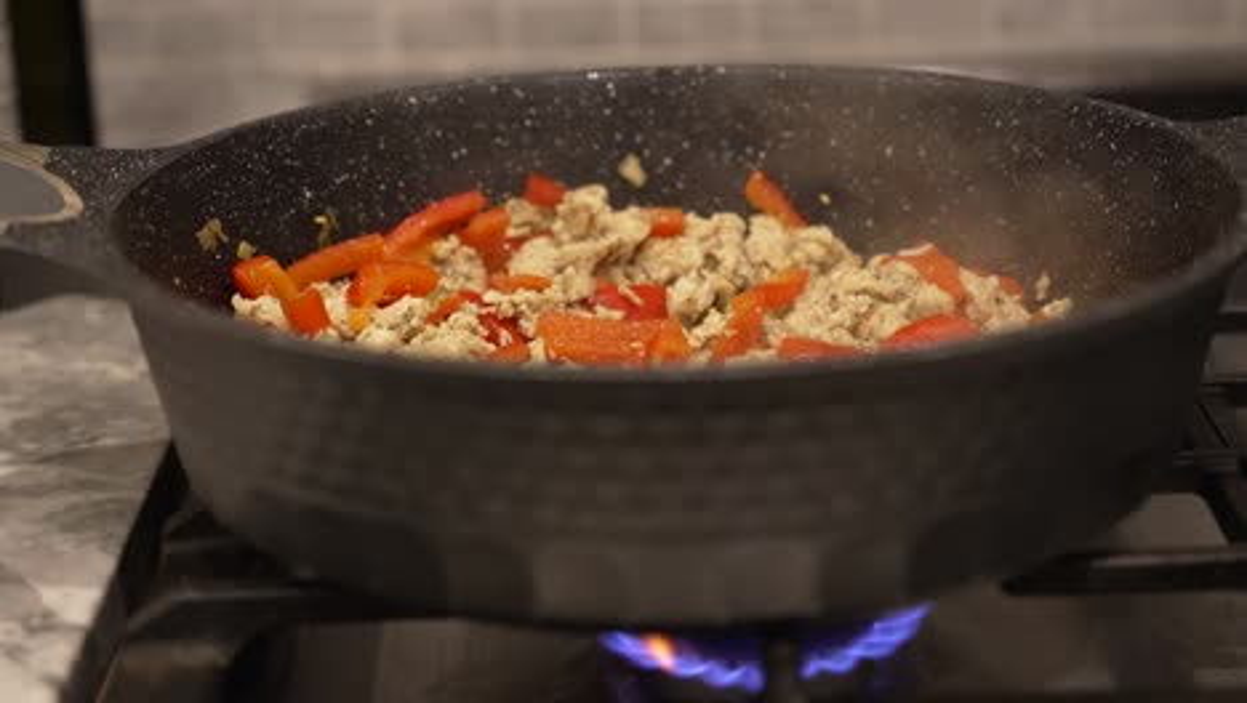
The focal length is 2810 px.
The camera is separated from the textured pan exterior located at 675,480 by 62 centimetres.
The true width of the red bell pepper strip located at 603,339 is 1 centimetre.
The true length of the stove burner located at 747,651, not its pixel size, is 8 centimetres.
The z-distance from the camera to the stove burner located at 747,651 is 70 centimetres.
